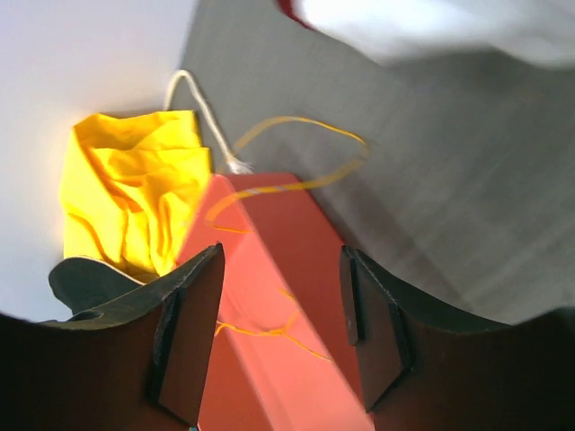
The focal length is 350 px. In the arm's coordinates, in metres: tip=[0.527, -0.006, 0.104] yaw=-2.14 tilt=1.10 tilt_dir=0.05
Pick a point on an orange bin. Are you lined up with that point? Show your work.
Orange bin: at (266, 383)
Where the gripper would land, going straight down: (383, 242)
Error right in the image ≈ -0.117 m
Error up in the image ≈ -0.136 m
Image right, in the arm's axes = (cos(yaw), sin(yaw)) = (cos(-2.14), sin(-2.14)) = (-0.539, -0.842)
Image up, in the arm's axes = (-sin(yaw), cos(yaw)) = (0.842, -0.539)
Move = error right × image right + error up × image up = -0.117 × (-0.539, -0.842) + (-0.136) × (0.842, -0.539) = (-0.051, 0.172) m
Goal = tip + move = (0.527, -0.006) + (-0.051, 0.172) = (0.476, 0.166) m
Distance to move = √((-0.051)² + 0.172²) = 0.179 m
Lined up (within 0.02 m)? 0.179 ≥ 0.02, so no
